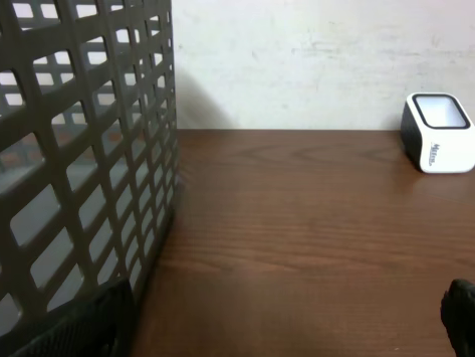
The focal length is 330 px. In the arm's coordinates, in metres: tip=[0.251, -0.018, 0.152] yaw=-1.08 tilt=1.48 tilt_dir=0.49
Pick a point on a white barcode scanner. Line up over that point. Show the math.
White barcode scanner: pixel (441, 133)
Spot straight below the gripper: below the picture
Error right in the picture ≈ 0.219 m
Error up in the picture ≈ 0.364 m
Picture right, in the arm's axes = (cos(yaw), sin(yaw)) = (cos(-1.08), sin(-1.08)) = (0.471, -0.882)
Picture up, in the arm's axes = (-sin(yaw), cos(yaw)) = (0.882, 0.471)
Move = error right * picture right + error up * picture up = 0.219 * (0.471, -0.882) + 0.364 * (0.882, 0.471) = (0.424, -0.022) m
Target = tip + move = (0.251, -0.018) + (0.424, -0.022) = (0.675, -0.040) m
Length of the move = sqrt(0.424^2 + (-0.022)^2) = 0.425 m
Lined up before moving (within 0.02 m)? 0.425 >= 0.02, so no
